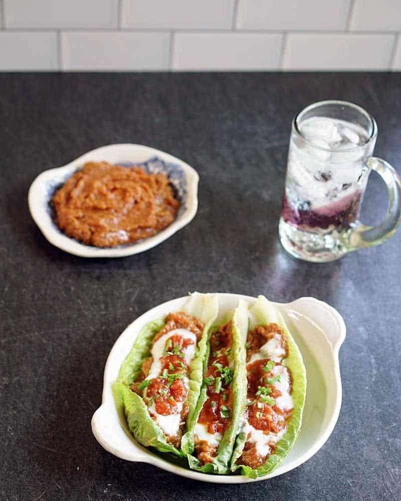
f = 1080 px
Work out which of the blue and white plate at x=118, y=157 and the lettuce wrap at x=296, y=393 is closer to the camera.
lettuce wrap

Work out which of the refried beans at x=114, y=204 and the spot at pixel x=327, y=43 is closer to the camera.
refried beans at x=114, y=204

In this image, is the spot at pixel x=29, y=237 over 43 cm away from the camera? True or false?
True.

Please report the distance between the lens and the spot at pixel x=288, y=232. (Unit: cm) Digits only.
100.3

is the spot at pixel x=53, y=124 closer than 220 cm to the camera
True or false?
True.

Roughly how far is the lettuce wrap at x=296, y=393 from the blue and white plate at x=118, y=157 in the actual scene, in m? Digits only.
0.352

